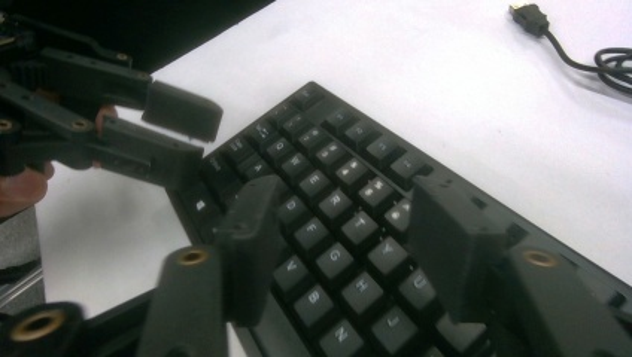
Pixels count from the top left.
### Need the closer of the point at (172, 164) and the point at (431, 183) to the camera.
the point at (431, 183)

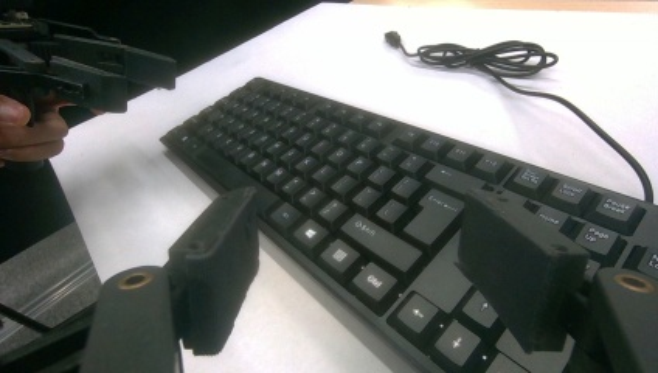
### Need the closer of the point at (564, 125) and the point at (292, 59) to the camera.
the point at (564, 125)

